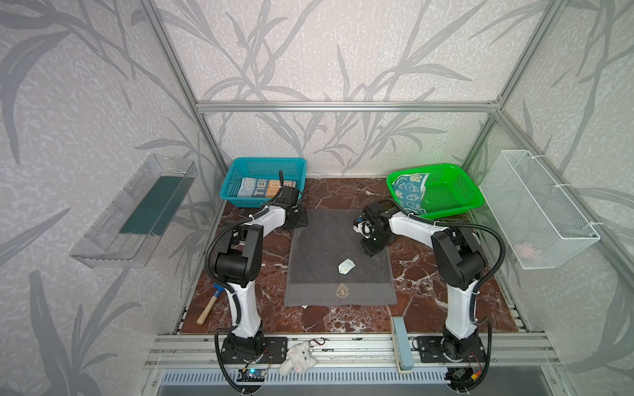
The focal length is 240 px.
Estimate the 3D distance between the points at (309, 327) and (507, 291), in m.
0.752
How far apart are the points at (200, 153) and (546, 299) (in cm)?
138.0
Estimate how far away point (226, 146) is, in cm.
112.8
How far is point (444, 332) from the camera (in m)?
0.684
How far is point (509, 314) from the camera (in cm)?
82.8
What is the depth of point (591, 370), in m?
0.645
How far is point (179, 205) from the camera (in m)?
0.712
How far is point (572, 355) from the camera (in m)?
0.701
